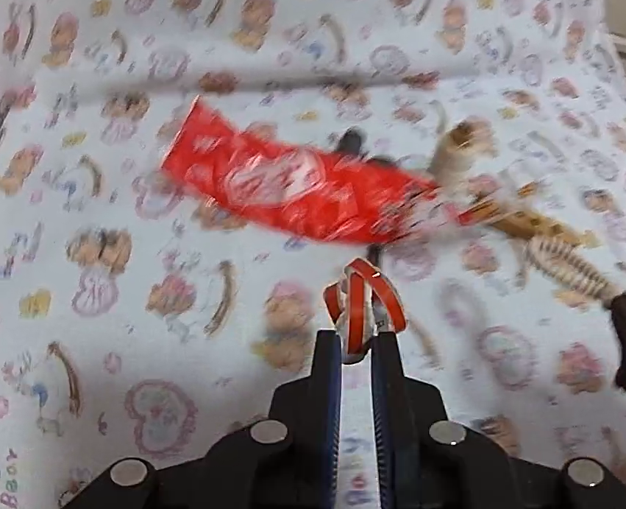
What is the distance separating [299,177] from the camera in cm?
25.0

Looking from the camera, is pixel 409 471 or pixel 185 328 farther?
pixel 185 328

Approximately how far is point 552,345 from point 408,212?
0.11 meters

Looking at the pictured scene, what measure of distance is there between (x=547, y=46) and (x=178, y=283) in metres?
0.40

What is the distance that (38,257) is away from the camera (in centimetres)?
21.7

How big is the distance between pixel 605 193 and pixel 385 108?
0.18m

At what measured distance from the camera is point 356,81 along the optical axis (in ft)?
1.07

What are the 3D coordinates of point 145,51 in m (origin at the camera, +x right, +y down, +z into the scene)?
(-0.127, -0.147, 0.294)

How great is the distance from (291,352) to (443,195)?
113 mm

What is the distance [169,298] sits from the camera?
21.2 centimetres

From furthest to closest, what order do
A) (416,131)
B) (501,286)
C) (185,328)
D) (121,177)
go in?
(416,131) > (121,177) > (501,286) > (185,328)

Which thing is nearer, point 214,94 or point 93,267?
point 93,267

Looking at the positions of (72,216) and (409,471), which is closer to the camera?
(409,471)

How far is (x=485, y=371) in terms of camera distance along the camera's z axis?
20.1cm

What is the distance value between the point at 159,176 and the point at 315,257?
10.9 centimetres

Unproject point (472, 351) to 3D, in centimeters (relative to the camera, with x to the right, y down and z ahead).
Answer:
(7.7, 4.8, 20.7)

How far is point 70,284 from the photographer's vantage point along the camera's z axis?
21.0 centimetres

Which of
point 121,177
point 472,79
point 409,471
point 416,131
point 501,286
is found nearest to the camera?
point 409,471

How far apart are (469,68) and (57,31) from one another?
1.143 ft

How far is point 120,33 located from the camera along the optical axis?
30.1 cm

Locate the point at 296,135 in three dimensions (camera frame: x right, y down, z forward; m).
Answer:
(-0.012, -0.078, 0.292)

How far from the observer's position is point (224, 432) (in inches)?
6.96

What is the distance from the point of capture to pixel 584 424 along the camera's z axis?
184 mm
